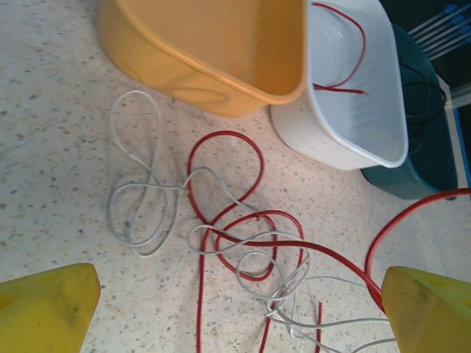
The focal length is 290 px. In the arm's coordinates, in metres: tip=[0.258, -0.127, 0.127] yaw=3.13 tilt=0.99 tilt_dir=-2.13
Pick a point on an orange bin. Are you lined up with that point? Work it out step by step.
Orange bin: pixel (228, 56)
Where the gripper would land, going straight down: (126, 274)
Gap right in the picture ~ 0.069 m
Gap up in the picture ~ 0.198 m
Picture right, in the arm's axes = (cos(yaw), sin(yaw)) = (cos(3.13), sin(3.13)) = (-1.000, 0.012)
Picture up, in the arm's axes = (-sin(yaw), cos(yaw)) = (-0.012, -1.000)
Move = gap right * picture right + gap up * picture up = 0.069 * (-1.000, 0.012) + 0.198 * (-0.012, -1.000) = (-0.071, -0.197) m
New position = tip + move = (0.258, -0.127) + (-0.071, -0.197) = (0.187, -0.324) m
Length of the move = sqrt((-0.071)**2 + (-0.197)**2) = 0.209 m
Lined up (within 0.02 m)? 0.209 >= 0.02, so no
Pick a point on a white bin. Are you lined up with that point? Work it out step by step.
White bin: pixel (349, 132)
Where the gripper would land, going straight down: (126, 274)
Gap right in the picture ~ 0.255 m
Gap up in the picture ~ 0.174 m
Picture right, in the arm's axes = (cos(yaw), sin(yaw)) = (cos(3.13), sin(3.13)) = (-1.000, 0.012)
Picture up, in the arm's axes = (-sin(yaw), cos(yaw)) = (-0.012, -1.000)
Move = gap right * picture right + gap up * picture up = 0.255 * (-1.000, 0.012) + 0.174 * (-0.012, -1.000) = (-0.257, -0.171) m
New position = tip + move = (0.258, -0.127) + (-0.257, -0.171) = (0.001, -0.298) m
Length of the move = sqrt((-0.257)**2 + (-0.171)**2) = 0.309 m
Lined up (within 0.02 m)? 0.309 >= 0.02, so no
